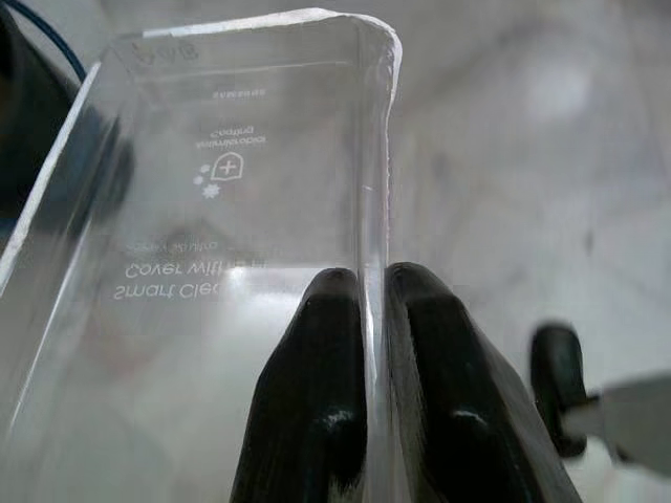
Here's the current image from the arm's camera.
Operator: Guess how far point [623, 71] is from the lens. (Unit: cm)
Robot: Its depth is about 81 centimeters.
Operator: How far is point [590, 368] located from point [295, 326] in cm?
Robot: Estimated: 71 centimeters.
Operator: I'm trying to figure out how much farther back point [410, 155] is than point [550, 392]. Any idea in cm?
Robot: It's 15 centimeters farther away.
Operator: what depth is point [440, 227] at
(Unit: cm)
Robot: The depth is 69 centimeters.
Operator: How far is point [580, 24] from where the picture was taken in cm?
Robot: Around 84 centimeters.
Operator: Can you tell how far point [590, 368] is from the camera in cm?
Robot: I'd estimate 64 centimeters.
